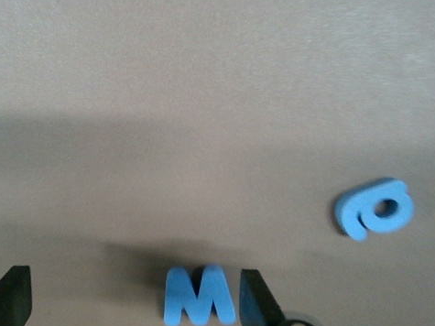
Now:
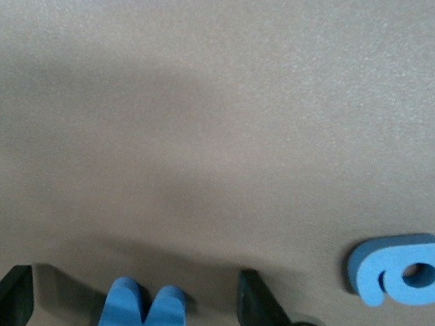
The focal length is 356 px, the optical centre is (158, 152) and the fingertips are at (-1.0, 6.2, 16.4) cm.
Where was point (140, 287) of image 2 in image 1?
[189, 270]
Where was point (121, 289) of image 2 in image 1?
[175, 276]
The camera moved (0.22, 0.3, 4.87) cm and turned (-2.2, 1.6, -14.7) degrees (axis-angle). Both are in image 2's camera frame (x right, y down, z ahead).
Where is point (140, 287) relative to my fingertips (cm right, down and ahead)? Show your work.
Match in image 1: (189, 270)
Lens distortion: small
With the camera's turn undone = (189, 270) rotated by (2.2, -1.6, 14.7) degrees = (150, 258)
Disparity in y = 258 - 287 = -29 px
Pixels from centre = 258 - 152 = 106 px
Depth = (focal length * move down - pixels from centre * move ahead) / disparity = (356 * 0.3 - 106 * 4.87) / (-29) = (106.8 - 516.22) / (-29) = -409.42 / (-29) = 14.1 cm
Right of the camera = (x - centre x) * depth / focal length = (140 - 158) * 14.1 / 356 = -0.7 cm
Down from the camera = (y - centre y) * depth / focal length = (287 - 152) * 14.1 / 356 = 5.3 cm
Offset = (right, down, depth) - fingertips = (-0.7, 5.3, 14.1) - (-1.0, 6.2, 16.4) = (0.3, -0.9, -2.3) cm
If I closed now, would that point be between the fingertips? maybe
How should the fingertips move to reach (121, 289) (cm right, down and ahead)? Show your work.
Match in image 1: (175, 276)
Lens distortion: small
With the camera's turn undone = (175, 276) rotated by (2.2, -1.6, 14.7) degrees = (135, 260)
Disparity in y = 260 - 289 = -29 px
Pixels from centre = 260 - 152 = 108 px
Depth = (focal length * move down - pixels from centre * move ahead) / disparity = (356 * 0.3 - 108 * 4.87) / (-29) = (106.8 - 525.96) / (-29) = -419.16 / (-29) = 14.5 cm
Right of the camera = (x - centre x) * depth / focal length = (121 - 158) * 14.5 / 356 = -1.5 cm
Down from the camera = (y - centre y) * depth / focal length = (289 - 152) * 14.5 / 356 = 5.6 cm
Offset = (right, down, depth) - fingertips = (-1.5, 5.6, 14.5) - (-1.0, 6.2, 16.4) = (-0.5, -0.6, -1.9) cm
If I closed now, would that point be between the fingertips? yes
